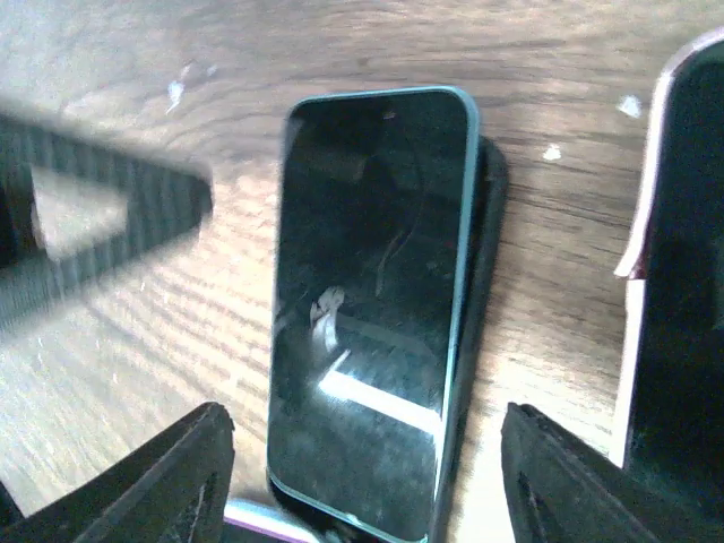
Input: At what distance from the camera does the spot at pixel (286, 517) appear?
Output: The camera is 17.2 centimeters from the spot at pixel (286, 517).
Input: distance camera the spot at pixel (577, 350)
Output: 12.8 centimeters from the camera.
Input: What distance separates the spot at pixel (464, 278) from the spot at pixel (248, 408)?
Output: I get 12.7 centimeters.
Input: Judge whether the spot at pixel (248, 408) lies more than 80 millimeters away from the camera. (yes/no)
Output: Yes.
